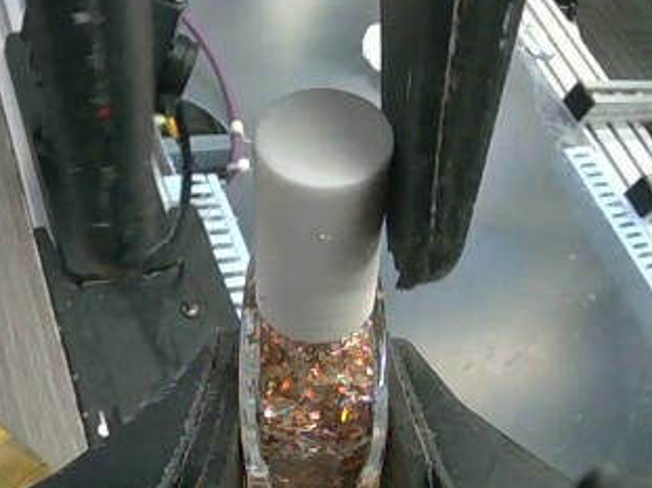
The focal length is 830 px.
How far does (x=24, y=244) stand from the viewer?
47.9 centimetres

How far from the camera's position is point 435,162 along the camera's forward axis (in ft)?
0.267

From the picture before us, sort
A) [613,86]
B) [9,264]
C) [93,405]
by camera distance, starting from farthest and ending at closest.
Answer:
1. [613,86]
2. [9,264]
3. [93,405]

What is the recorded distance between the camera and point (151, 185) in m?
0.082

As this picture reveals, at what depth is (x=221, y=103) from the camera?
0.609 metres

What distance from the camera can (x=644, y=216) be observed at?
2.373ft

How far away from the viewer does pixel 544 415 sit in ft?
1.811

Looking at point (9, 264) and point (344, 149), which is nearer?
point (344, 149)

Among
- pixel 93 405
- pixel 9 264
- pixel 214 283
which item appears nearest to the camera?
pixel 93 405

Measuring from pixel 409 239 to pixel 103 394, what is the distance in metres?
0.387

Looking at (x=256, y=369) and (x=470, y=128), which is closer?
(x=470, y=128)

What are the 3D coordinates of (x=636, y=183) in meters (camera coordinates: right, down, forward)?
(0.273, -0.054, 0.723)

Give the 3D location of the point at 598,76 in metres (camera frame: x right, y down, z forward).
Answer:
(0.280, -0.172, 0.844)

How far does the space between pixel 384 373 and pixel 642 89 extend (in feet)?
2.553

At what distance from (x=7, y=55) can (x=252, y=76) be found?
178 millimetres

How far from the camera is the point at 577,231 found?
2.229 ft

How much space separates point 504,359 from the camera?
567 millimetres

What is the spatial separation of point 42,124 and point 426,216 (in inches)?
18.78

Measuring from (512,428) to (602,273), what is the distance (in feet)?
0.617

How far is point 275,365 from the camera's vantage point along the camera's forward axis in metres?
0.106

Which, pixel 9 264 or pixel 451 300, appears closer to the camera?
pixel 9 264

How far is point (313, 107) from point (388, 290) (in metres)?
0.477

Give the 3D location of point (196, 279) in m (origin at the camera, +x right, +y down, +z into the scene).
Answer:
(-0.080, 0.022, 0.506)
